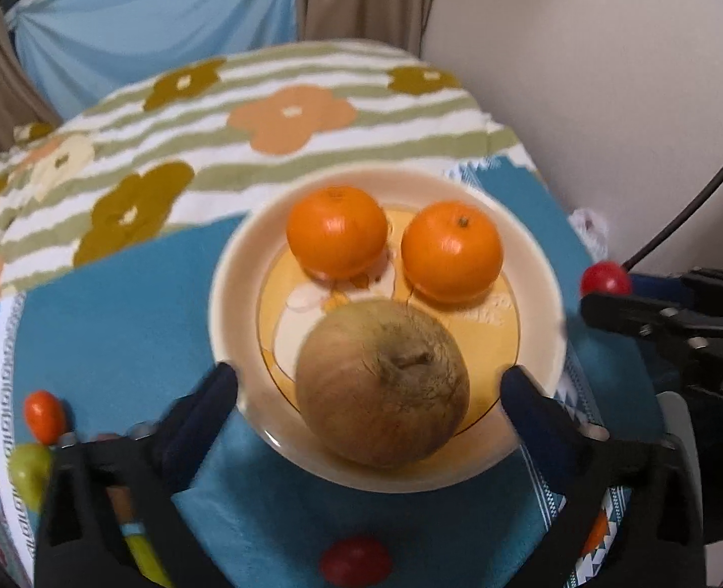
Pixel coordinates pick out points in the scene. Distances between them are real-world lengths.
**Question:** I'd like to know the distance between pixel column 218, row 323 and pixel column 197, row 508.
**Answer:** 10.9 cm

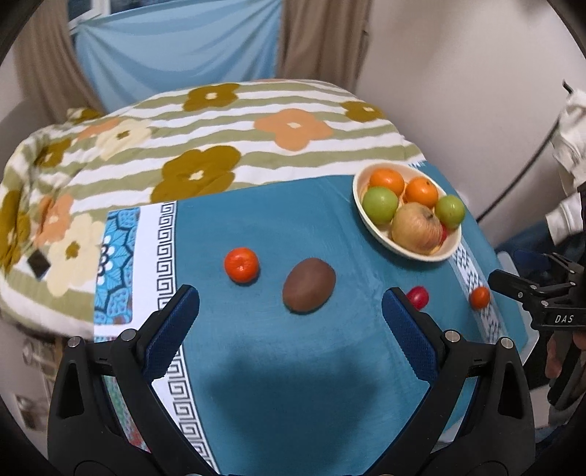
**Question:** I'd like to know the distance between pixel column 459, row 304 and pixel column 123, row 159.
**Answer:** 99.0 cm

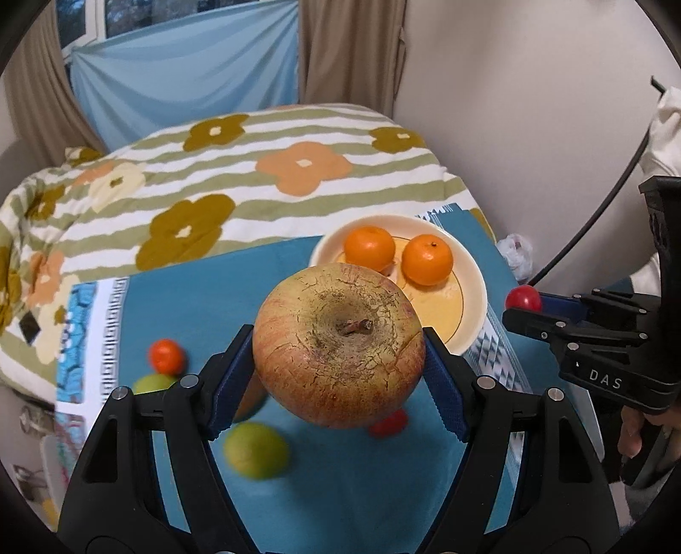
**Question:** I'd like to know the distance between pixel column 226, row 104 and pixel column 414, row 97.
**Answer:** 98.4 cm

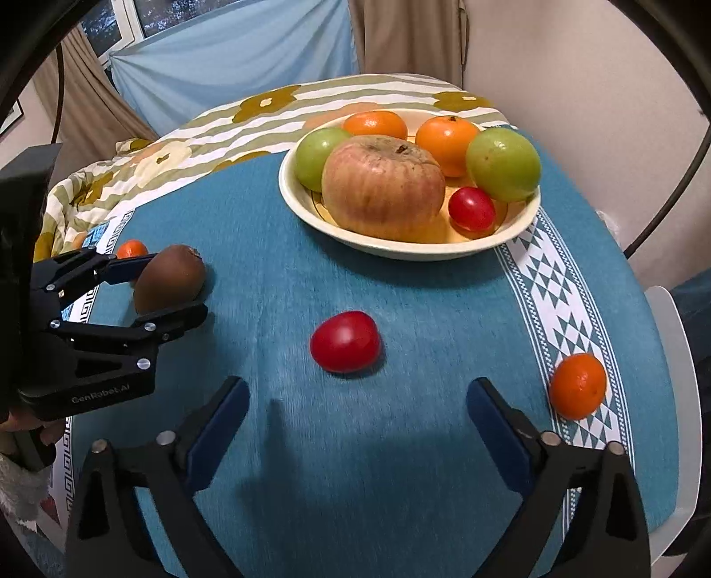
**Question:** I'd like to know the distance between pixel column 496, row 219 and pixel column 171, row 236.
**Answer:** 28.8 cm

